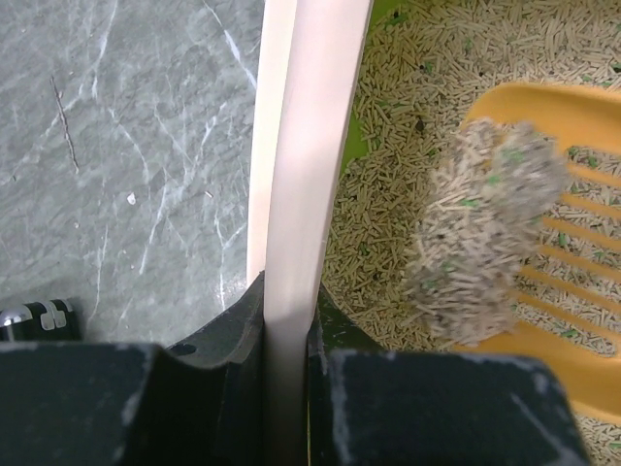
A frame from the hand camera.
The photo places the spot at 225,336 at a depth of 8 centimeters.
The 3D distance between the spot at 81,332 and the spot at 186,103 comes to 23 centimeters.
In camera coordinates, the spot at 186,103 has a depth of 34 centimeters.
The additional distance from the camera to the spot at 81,332, beyond the spot at 228,332, is 26 centimeters.
